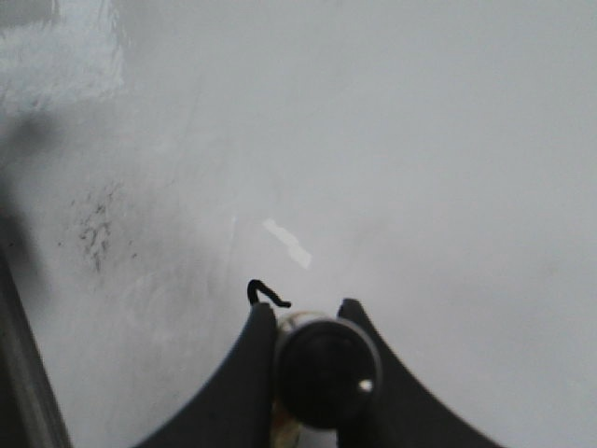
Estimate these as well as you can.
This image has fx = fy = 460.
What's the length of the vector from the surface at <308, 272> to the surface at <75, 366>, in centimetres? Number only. 13.9
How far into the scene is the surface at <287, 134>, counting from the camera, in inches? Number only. 9.1
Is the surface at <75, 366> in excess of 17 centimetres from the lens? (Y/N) Y.
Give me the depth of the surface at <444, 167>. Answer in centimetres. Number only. 18.8
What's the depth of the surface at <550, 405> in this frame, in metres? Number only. 0.151
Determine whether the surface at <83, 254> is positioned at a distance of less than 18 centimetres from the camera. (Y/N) N.
